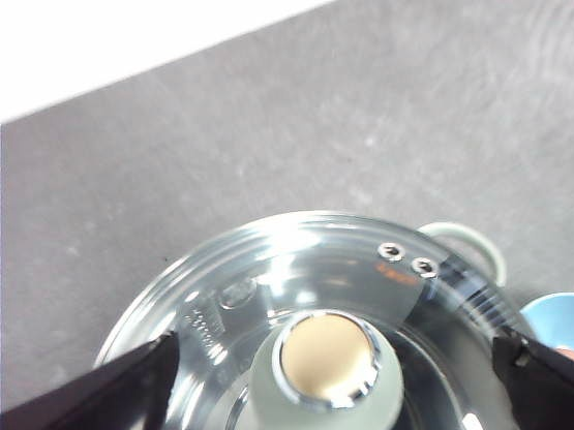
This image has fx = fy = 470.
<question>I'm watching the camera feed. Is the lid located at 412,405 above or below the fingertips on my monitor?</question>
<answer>below</answer>
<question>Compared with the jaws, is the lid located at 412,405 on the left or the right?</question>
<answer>right</answer>
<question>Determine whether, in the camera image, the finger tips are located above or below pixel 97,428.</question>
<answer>above</answer>
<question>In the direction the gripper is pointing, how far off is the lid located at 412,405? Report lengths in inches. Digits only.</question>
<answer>6.3</answer>
